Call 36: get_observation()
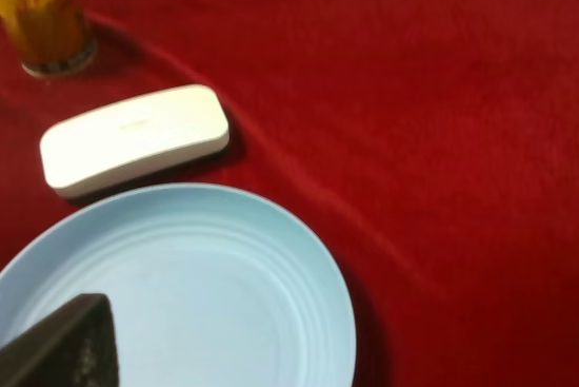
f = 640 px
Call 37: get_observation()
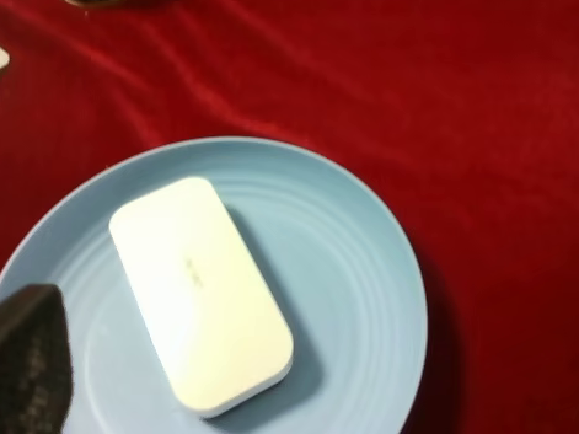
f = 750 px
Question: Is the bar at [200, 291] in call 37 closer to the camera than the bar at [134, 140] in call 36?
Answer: Yes.

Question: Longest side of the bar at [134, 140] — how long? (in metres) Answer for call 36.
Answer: Around 0.128 m.

